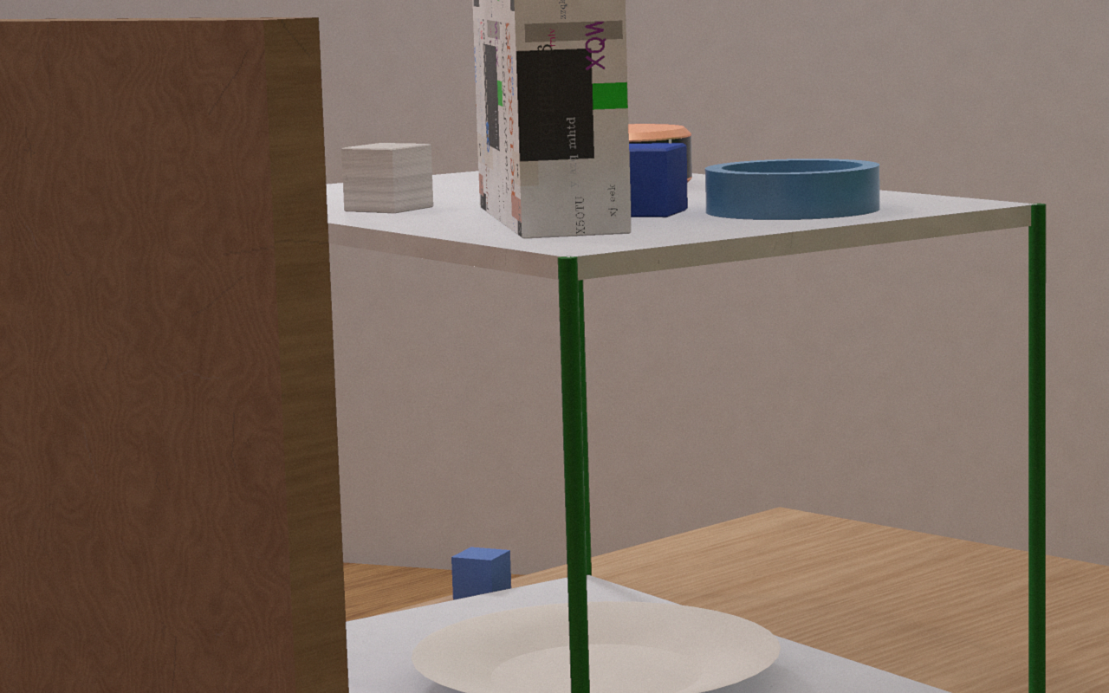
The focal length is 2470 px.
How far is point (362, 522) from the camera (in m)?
4.568
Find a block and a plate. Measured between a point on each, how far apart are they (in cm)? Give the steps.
Block: pixel (387, 178), depth ≈ 138.3 cm
Plate: pixel (617, 650), depth ≈ 152.6 cm
Gap across the image ≈ 31.1 cm
Depth gap = 152.6 - 138.3 = 14.3 cm
Straight-line distance = sqrt(gap across the image^2 + depth gap^2) = sqrt(31.1^2 + 14.3^2) = 34.2 cm
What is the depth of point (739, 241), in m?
1.218
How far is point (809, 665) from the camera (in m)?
1.495
